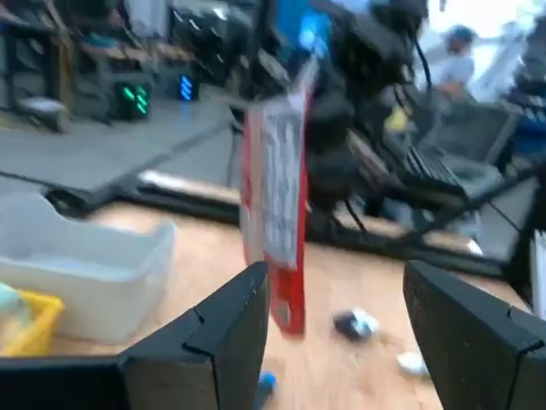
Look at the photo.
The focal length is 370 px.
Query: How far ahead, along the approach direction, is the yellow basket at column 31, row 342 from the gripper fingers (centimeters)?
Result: 14.4 centimeters.
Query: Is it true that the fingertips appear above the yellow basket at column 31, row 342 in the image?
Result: Yes.
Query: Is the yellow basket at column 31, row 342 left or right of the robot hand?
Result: left
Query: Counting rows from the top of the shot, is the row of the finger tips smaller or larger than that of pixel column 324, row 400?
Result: Smaller.
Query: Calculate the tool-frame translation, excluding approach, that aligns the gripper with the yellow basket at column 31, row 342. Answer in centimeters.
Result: 23.0 centimeters to the left, then 14.7 centimeters down.
